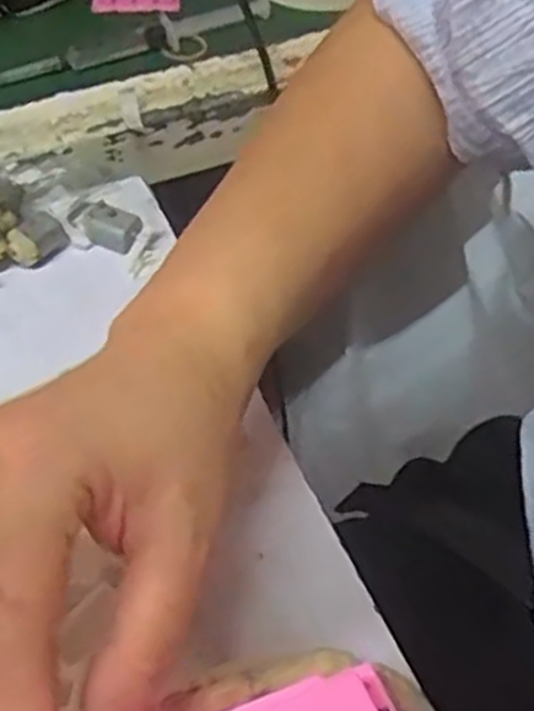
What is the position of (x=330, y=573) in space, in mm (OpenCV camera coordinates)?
(23, 83, 333)

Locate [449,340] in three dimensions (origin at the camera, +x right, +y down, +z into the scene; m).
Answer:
(0.189, -0.016, 0.940)

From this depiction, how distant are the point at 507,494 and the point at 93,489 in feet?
0.82

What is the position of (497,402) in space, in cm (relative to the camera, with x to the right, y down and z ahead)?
(21.9, 4.6, 86.3)

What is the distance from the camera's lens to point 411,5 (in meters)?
0.34

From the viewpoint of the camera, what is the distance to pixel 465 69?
0.32 meters

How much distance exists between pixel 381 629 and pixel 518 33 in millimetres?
215

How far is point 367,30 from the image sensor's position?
0.36 meters

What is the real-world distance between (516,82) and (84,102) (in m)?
0.27

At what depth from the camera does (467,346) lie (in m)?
0.94

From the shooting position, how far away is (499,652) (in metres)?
0.36

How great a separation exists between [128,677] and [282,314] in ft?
0.42

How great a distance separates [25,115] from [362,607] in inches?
12.90

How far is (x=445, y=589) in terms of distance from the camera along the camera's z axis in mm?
388

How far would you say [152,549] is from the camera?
0.22 meters

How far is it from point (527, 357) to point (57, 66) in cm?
47.6

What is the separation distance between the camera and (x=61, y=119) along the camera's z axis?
1.584ft

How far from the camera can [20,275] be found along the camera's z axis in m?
0.42
